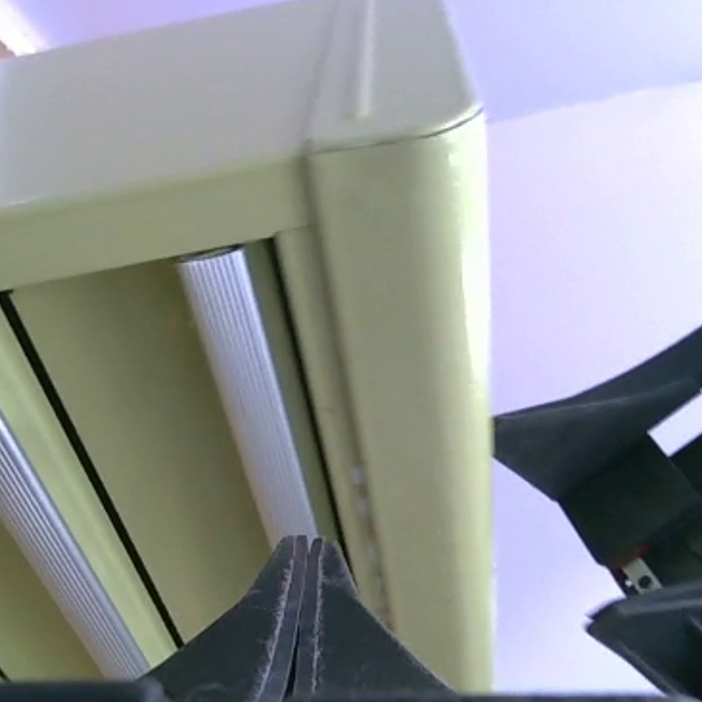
- whats the distance to the silver drawer handle seen at (256, 403) from the gripper fingers
(A) 1.6 in
(B) 0.8 in
- (A) 1.6 in
